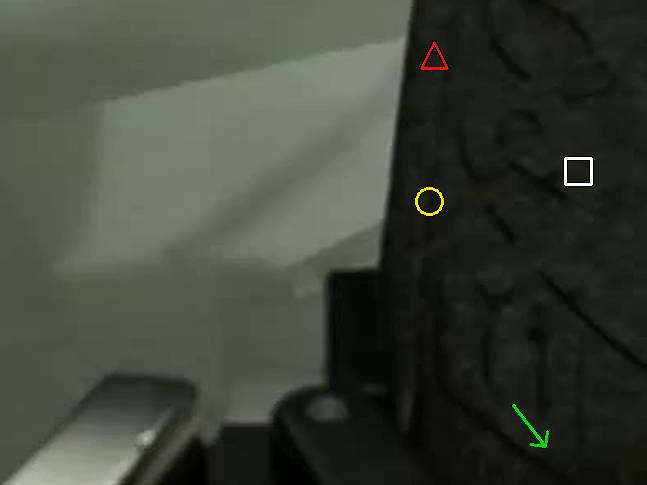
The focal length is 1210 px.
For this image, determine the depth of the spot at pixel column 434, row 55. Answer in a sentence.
Along the camera's viewing axis, the spot at pixel column 434, row 55 is 17.9 cm out.
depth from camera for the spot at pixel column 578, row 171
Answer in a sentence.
By my estimate, the spot at pixel column 578, row 171 is 16.6 cm from the camera.
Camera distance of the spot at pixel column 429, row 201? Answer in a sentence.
The range from the camera to the spot at pixel column 429, row 201 is 17.1 cm.
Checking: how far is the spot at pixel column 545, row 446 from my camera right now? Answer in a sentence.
The z-distance from the camera to the spot at pixel column 545, row 446 is 15.6 cm.
